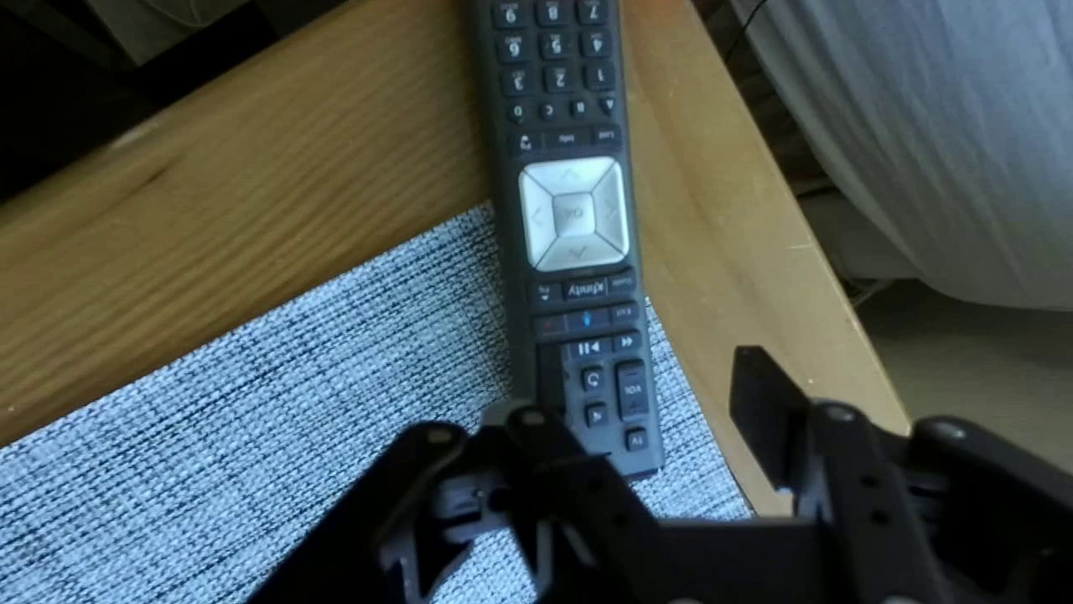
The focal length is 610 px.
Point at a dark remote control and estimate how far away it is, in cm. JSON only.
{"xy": [549, 40], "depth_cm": 18.7}
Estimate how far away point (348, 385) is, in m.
0.210
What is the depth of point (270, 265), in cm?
20.0
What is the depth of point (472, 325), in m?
0.218
